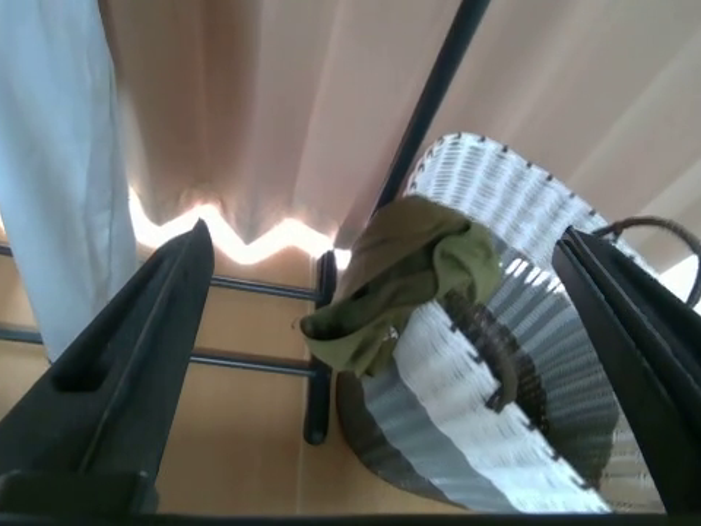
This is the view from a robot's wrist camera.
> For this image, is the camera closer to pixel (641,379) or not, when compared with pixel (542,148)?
yep
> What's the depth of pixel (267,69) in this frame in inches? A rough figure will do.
26
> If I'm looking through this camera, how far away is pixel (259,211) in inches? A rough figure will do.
37
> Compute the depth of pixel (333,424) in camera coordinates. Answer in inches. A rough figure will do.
33
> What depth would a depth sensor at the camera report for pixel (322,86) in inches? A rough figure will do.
27
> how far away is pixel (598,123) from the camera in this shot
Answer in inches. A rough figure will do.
30
